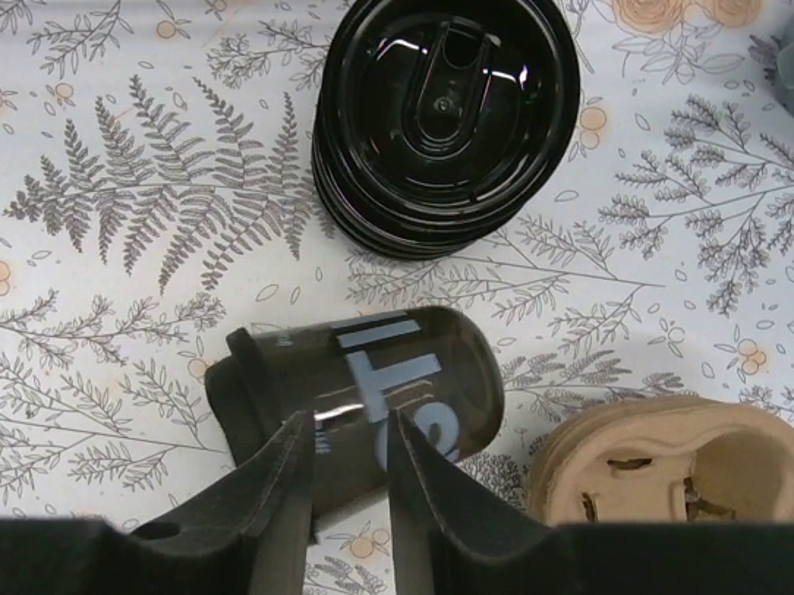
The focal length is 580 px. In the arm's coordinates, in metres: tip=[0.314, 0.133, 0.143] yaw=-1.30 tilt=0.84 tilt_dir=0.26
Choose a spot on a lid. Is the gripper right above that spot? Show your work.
Lid: at (450, 95)
Where the gripper would land: (349, 409)
Offset right in the picture ≈ 0.037 m
Offset up in the picture ≈ 0.111 m
Picture right, in the arm's axes = (cos(yaw), sin(yaw)) = (cos(-1.30), sin(-1.30)) = (0.267, -0.964)
Picture up, in the arm's axes = (-sin(yaw), cos(yaw)) = (0.964, 0.267)
Move = offset right × picture right + offset up × picture up = 0.037 × (0.267, -0.964) + 0.111 × (0.964, 0.267) = (0.117, -0.006) m
New position = tip + move = (0.314, 0.133) + (0.117, -0.006) = (0.431, 0.127) m
Distance to move = √(0.117² + (-0.006)²) = 0.117 m
Lined up (within 0.02 m)? 0.117 ≥ 0.02, so no
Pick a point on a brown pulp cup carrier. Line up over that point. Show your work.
Brown pulp cup carrier: at (604, 472)
Where the gripper would land: (349, 409)
Offset right in the picture ≈ 0.115 m
Offset up in the picture ≈ -0.039 m
Picture right, in the arm's axes = (cos(yaw), sin(yaw)) = (cos(-1.30), sin(-1.30)) = (0.267, -0.964)
Picture up, in the arm's axes = (-sin(yaw), cos(yaw)) = (0.964, 0.267)
Move = offset right × picture right + offset up × picture up = 0.115 × (0.267, -0.964) + (-0.039) × (0.964, 0.267) = (-0.007, -0.121) m
New position = tip + move = (0.314, 0.133) + (-0.007, -0.121) = (0.307, 0.012) m
Distance to move = √((-0.007)² + (-0.121)²) = 0.121 m
Lined up before the move (within 0.02 m)? 0.121 ≥ 0.02, so no
